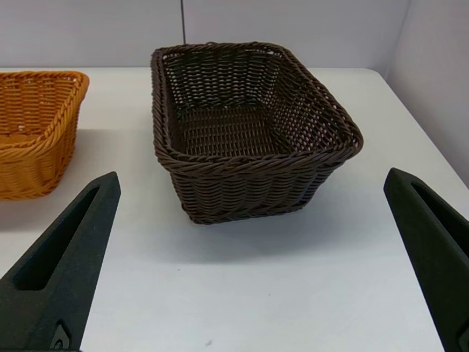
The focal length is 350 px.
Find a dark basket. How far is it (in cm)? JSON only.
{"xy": [258, 133], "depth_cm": 48.5}
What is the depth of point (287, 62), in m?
0.457
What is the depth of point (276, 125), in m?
0.482
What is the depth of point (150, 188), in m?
0.411
